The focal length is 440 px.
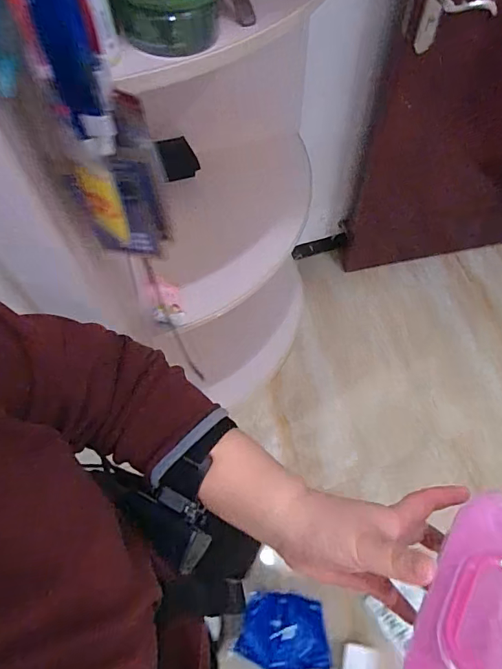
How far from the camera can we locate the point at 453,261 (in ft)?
5.573

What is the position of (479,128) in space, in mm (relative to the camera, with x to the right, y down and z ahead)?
(737, -664, 1275)

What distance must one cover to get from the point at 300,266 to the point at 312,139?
19.45 inches

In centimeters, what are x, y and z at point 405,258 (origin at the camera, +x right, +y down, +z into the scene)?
(62.9, -31.5, 169.3)

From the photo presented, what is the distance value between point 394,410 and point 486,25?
3.754 ft

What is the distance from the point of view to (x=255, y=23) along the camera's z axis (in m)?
0.464

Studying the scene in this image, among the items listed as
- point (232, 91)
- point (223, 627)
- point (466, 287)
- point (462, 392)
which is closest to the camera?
point (232, 91)

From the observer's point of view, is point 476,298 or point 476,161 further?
point 476,298

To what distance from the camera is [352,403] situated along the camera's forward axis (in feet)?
4.870

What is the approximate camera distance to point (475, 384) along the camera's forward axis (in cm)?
153.6

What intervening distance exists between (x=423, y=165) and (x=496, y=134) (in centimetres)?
24.1

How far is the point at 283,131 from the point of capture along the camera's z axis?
1.063 metres

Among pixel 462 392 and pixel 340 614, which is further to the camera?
pixel 462 392

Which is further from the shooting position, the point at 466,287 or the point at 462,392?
the point at 466,287

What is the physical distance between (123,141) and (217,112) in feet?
2.550

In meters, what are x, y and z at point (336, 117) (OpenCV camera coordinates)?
(0.272, -0.692, 1.290)

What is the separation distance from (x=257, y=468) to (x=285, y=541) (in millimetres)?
50

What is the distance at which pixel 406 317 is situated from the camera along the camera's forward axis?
64.69 inches

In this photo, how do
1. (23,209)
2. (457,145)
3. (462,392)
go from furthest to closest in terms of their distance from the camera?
(462,392), (457,145), (23,209)

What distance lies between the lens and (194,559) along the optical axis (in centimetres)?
34.3

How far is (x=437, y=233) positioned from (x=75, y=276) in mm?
1520

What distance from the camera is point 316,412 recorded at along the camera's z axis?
1453 mm

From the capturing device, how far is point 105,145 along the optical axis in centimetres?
34.8
